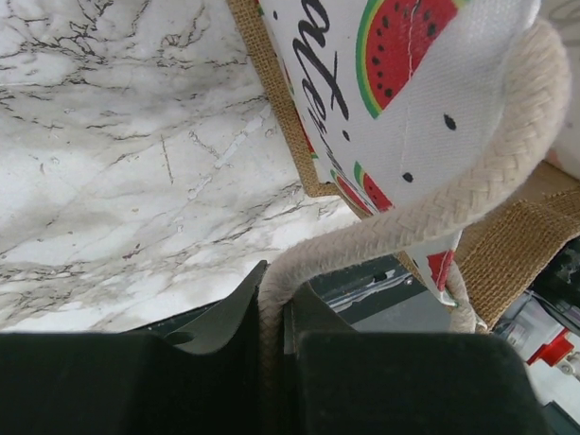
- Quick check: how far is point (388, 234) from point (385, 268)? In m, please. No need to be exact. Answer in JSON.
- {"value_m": 0.36}
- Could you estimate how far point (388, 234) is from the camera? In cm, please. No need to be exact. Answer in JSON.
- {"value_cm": 8}
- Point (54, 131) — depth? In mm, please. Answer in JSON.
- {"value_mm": 175}
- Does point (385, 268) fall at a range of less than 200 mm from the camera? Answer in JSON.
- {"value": false}
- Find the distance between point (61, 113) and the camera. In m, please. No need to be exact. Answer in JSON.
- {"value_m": 0.17}
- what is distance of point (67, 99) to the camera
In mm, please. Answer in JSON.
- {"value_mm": 170}
